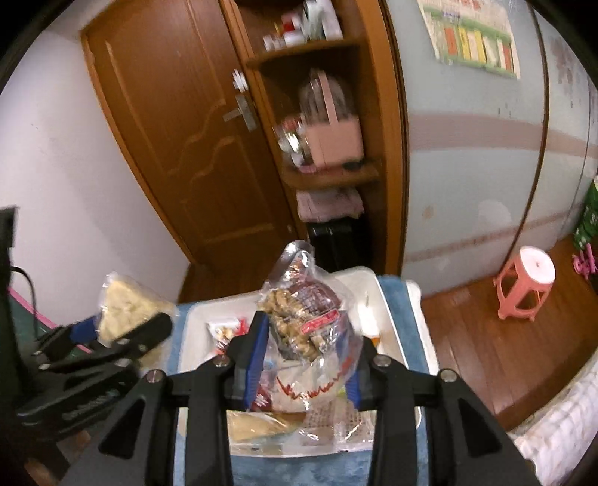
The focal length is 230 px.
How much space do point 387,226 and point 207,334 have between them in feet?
1.919

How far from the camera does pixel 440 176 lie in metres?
0.571

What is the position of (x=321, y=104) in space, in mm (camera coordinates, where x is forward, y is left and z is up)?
(563, -66, 452)

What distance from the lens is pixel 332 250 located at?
1025mm

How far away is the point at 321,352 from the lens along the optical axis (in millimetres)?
104

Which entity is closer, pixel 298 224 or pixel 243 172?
pixel 243 172

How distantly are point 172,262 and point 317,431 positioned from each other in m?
1.470

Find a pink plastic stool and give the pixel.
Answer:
(525,284)

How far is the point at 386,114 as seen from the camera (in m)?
0.432

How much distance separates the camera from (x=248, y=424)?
0.232 m

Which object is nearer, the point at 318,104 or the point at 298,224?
the point at 318,104

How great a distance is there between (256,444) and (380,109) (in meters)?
0.672

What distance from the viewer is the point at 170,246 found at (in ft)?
4.481

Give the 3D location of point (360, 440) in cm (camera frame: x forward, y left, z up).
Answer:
(17.0, -6.2, -18.4)

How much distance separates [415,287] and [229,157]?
1083mm

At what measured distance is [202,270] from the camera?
1.580m

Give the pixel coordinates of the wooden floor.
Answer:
(505,355)

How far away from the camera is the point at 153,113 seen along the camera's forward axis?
84.1 centimetres

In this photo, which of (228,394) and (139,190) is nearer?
(228,394)
